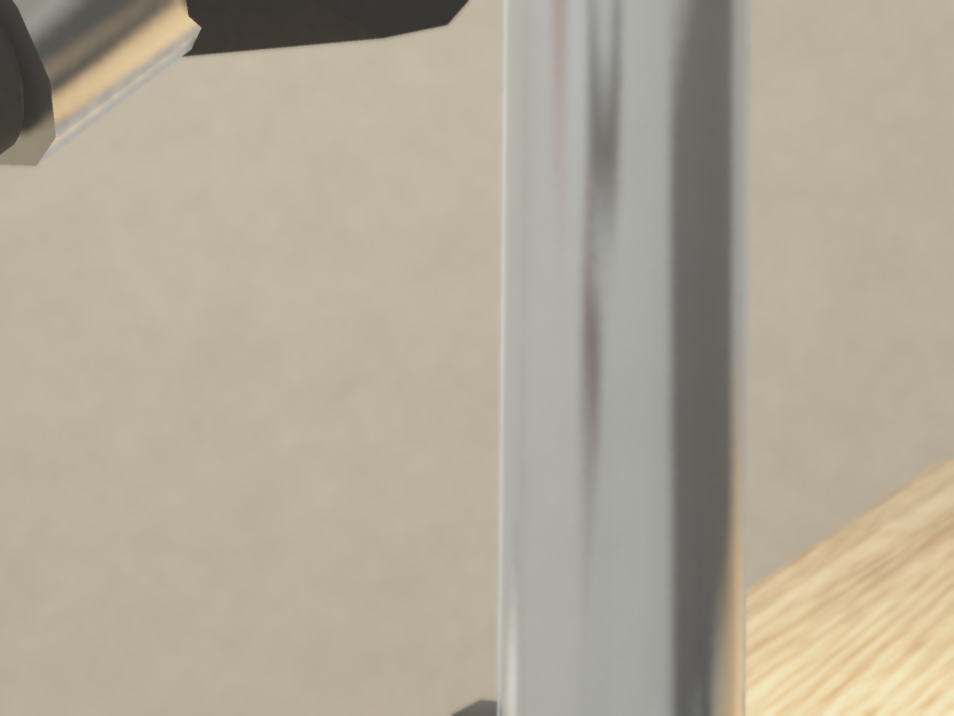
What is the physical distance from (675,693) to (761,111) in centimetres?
222.5

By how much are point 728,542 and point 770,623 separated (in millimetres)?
865

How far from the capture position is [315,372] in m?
2.935

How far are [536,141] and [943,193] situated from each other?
2268 mm

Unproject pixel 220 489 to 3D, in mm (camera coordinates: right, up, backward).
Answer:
(-265, -136, -2940)

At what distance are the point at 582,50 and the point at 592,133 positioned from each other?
2.3cm

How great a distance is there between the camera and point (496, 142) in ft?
9.598

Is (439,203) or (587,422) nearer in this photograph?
(587,422)

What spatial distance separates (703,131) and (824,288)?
2.239 meters

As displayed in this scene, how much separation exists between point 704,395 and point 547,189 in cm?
7.1

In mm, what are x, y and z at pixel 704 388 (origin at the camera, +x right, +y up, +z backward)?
(62, -8, -782)

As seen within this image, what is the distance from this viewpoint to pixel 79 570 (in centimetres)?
293.1

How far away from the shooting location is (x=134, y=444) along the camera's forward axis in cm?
291.9

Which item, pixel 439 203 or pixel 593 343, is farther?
pixel 439 203

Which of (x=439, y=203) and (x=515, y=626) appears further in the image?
(x=439, y=203)

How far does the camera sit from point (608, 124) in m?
0.778

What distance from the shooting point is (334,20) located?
53.1 cm

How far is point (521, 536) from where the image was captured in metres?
0.791

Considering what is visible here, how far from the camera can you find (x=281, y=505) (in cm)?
295.2

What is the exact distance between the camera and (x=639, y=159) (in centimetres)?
77.7

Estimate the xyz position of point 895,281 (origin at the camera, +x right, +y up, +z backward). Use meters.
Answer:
(0.442, 0.080, -3.011)
